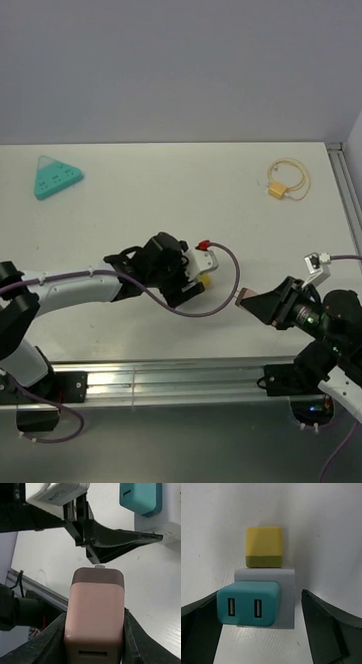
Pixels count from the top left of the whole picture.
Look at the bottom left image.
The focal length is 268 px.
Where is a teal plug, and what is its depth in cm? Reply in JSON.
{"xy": [140, 491], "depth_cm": 28.0}
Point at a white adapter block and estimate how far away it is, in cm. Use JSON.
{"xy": [176, 517], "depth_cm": 29.7}
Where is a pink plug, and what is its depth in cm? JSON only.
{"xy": [94, 634], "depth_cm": 11.3}
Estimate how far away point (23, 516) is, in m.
0.270
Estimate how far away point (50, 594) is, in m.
0.613
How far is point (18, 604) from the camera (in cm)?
57.4
